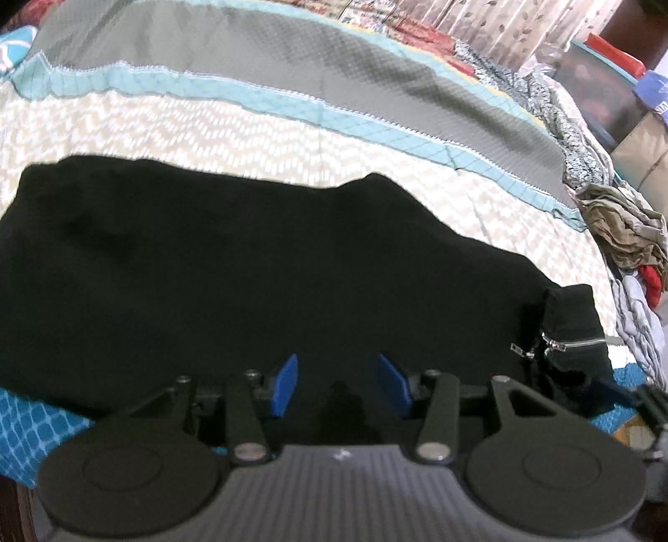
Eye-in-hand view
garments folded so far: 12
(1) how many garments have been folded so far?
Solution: 12 garments have been folded so far.
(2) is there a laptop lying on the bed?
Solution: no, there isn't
(3) I'd like to know the distance between the point at x=406, y=101 and the cream chevron bedspread at x=209, y=129. Report lengths in inches.
Solution: About 17 inches.
(4) Pick the nearer of the point at x=457, y=62 and the point at x=533, y=65.
Solution: The point at x=457, y=62.
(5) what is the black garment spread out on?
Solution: a bed
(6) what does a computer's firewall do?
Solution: it filters network traffic to block connections that aren't allowed.
(7) How far does the camera sit from the cream chevron bedspread at x=209, y=129 in inches?
Solution: About 12 inches.
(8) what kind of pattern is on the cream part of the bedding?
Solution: a zigzag, chevron-like pattern
